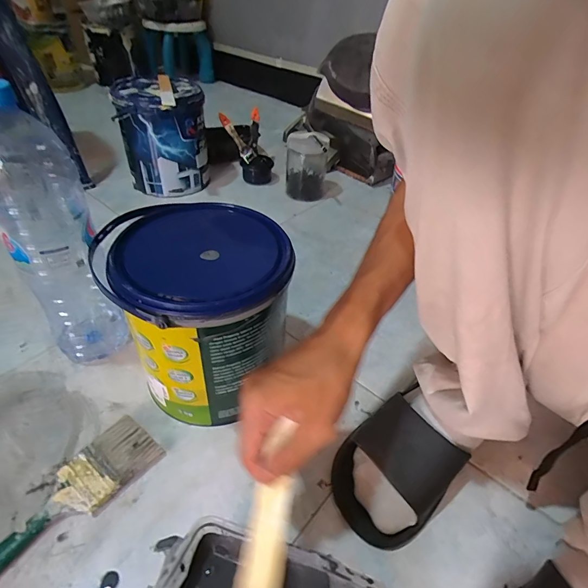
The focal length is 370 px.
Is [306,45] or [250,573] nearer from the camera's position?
[250,573]

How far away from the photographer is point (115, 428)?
413 millimetres

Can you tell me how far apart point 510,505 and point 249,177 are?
77.7 cm

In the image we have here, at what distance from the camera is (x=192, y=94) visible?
741 millimetres

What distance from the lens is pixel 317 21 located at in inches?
50.80

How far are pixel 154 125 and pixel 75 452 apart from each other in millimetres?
578

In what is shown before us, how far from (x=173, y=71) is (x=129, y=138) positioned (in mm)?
1093

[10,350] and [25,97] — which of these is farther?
[25,97]

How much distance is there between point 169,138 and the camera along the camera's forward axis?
0.73m

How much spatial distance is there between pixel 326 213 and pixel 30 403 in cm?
62.4

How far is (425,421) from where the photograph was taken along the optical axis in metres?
0.40

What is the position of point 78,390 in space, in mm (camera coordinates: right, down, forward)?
(-266, 119, 462)

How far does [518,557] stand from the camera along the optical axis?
362 millimetres

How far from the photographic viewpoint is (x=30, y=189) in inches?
15.18

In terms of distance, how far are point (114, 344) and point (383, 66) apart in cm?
46.5

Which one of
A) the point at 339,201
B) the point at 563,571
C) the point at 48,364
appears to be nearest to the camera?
the point at 563,571

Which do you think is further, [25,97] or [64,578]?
[25,97]

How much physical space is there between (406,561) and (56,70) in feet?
5.19

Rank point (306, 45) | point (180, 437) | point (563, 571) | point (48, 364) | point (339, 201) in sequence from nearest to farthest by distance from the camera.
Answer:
point (563, 571), point (180, 437), point (48, 364), point (339, 201), point (306, 45)

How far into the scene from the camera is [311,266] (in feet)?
2.28

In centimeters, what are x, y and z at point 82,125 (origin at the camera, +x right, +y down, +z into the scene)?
(-58.7, -46.8, 103.5)

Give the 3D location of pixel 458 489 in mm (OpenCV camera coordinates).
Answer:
(178, 212, 404)

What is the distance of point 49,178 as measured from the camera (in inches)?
15.86
